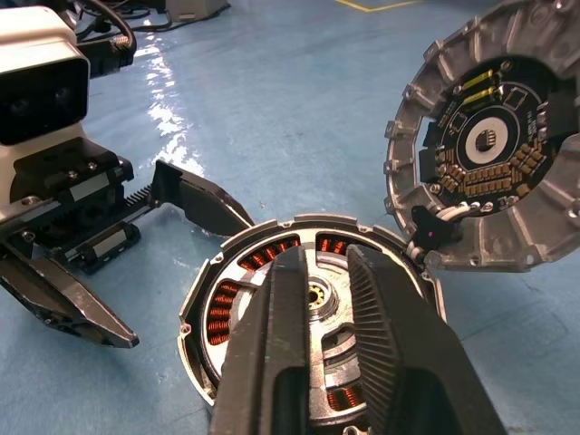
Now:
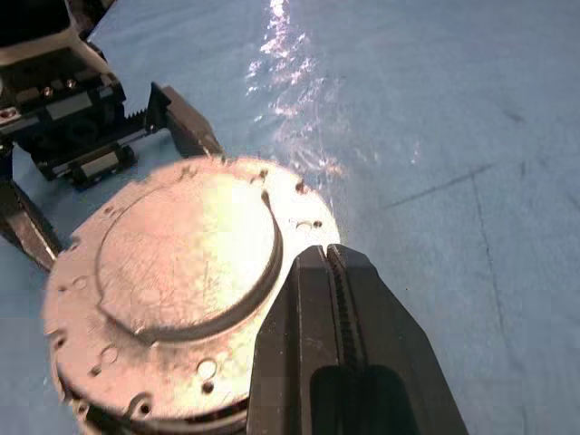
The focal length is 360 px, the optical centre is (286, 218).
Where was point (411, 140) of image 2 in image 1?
[378, 167]
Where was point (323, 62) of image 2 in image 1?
[279, 127]
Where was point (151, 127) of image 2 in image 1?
[156, 202]
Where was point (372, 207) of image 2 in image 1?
[376, 218]
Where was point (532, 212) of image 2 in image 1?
hidden
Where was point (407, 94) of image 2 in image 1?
[357, 137]
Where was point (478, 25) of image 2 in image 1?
[380, 85]
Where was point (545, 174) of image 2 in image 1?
hidden
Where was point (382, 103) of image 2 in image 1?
[342, 146]
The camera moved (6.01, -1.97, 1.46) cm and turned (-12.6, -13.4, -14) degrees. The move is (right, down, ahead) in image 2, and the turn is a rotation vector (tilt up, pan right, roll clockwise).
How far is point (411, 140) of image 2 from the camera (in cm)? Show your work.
Match in image 1: (378, 167)
Lens distortion: small
With the camera's turn undone = (378, 167) rotated by (12.6, 13.4, 14) degrees = (505, 113)
Parallax in x = 505 - 411 = 94 px
Pixels from centre = 505 - 286 = 219 px
Depth = (focal length * move right - pixels from centre * move ahead) / parallax = (360 * 6.01 - 219 * 1.46) / 94 = (2163.6 - 319.74) / 94 = 1843.86 / 94 = 19.6 cm
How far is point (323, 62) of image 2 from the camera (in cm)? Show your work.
Match in image 1: (279, 127)
Lens distortion: small
With the camera's turn undone = (279, 127) rotated by (12.6, 13.4, 14) degrees = (403, 44)
Parallax in x = 403 - 323 = 80 px
Pixels from centre = 403 - 286 = 117 px
Depth = (focal length * move right - pixels from centre * move ahead) / parallax = (360 * 6.01 - 117 * 1.46) / 80 = (2163.6 - 170.82) / 80 = 1992.78 / 80 = 24.9 cm
